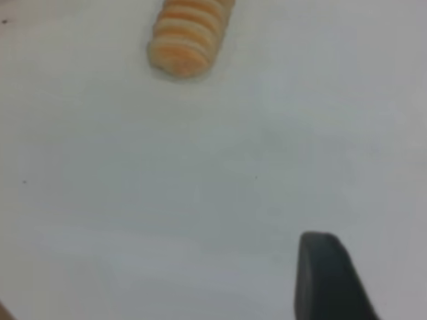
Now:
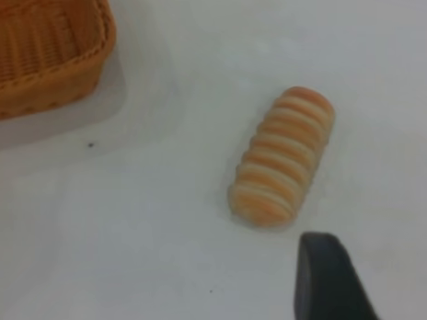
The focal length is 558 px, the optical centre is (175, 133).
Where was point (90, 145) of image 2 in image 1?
[4, 22]
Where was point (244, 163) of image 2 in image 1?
[160, 20]
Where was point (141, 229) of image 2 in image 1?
[67, 92]
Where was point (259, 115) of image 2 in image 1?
out of view
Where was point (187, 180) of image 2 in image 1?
[107, 47]
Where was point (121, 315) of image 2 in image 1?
[56, 166]
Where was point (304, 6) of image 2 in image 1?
out of view
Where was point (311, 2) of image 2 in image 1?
out of view
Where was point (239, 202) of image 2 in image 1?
[160, 55]
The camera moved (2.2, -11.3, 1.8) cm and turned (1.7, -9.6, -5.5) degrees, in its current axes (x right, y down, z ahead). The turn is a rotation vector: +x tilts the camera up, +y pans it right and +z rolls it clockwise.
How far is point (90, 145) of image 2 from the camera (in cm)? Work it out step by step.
Same point in image 1: (4, 22)
Lens distortion: small
Without the rotation = (4, 22) rotated by (-1.7, 9.6, 5.5) degrees = (113, 32)
Shift in y = 32 - 145 = -113 px
Pixels from centre = 32 - 133 = -101 px
Depth = (focal length * move down - pixels from centre * move ahead) / shift = (558 * (-11.3) - (-101) * 1.8) / (-113) = (-6305.4 - (-181.8)) / (-113) = -6123.6 / (-113) = 54.2 cm
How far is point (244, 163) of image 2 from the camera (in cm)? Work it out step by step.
Same point in image 1: (160, 20)
Lens distortion: small
Without the rotation = (160, 20) rotated by (-1.7, 9.6, 5.5) degrees = (264, 40)
Shift in y = 40 - 163 = -123 px
Pixels from centre = 40 - 133 = -93 px
Depth = (focal length * move down - pixels from centre * move ahead) / shift = (558 * (-11.3) - (-93) * 1.8) / (-123) = (-6305.4 - (-167.4)) / (-123) = -6138 / (-123) = 49.9 cm
